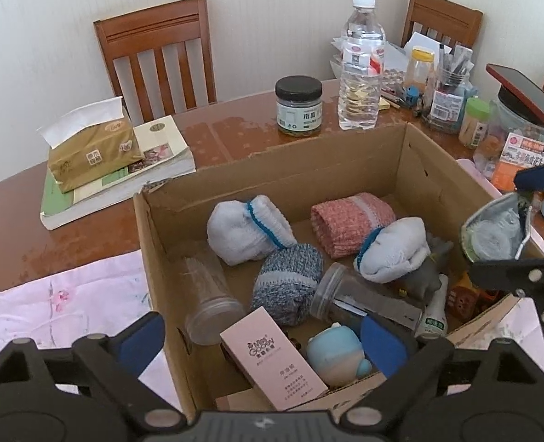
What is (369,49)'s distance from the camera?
42.1 cm

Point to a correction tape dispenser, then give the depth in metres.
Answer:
(495, 228), 0.169 metres

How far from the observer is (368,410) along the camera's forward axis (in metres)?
0.060

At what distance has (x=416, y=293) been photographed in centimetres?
27.4

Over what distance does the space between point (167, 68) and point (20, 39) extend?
563 millimetres

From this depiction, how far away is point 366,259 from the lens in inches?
10.81

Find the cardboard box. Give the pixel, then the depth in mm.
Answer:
(419, 166), 347 mm

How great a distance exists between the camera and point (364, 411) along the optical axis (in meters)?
0.060

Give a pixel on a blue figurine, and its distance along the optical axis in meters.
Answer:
[339,352], 0.245 meters

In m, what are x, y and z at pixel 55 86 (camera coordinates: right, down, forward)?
(-0.763, -0.490, 0.974)

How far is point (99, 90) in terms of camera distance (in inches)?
41.86

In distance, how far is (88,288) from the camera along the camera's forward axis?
33.3 centimetres

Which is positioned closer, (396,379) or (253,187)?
(396,379)

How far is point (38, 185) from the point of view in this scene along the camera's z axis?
48.1 centimetres

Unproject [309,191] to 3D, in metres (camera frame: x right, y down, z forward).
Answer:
(0.040, -0.032, 0.366)

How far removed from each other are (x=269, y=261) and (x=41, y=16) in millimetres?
1146

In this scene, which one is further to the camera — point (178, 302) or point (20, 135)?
point (20, 135)

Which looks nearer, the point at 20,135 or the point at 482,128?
the point at 482,128

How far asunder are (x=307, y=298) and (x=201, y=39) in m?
1.055

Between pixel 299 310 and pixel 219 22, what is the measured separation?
113.7 cm
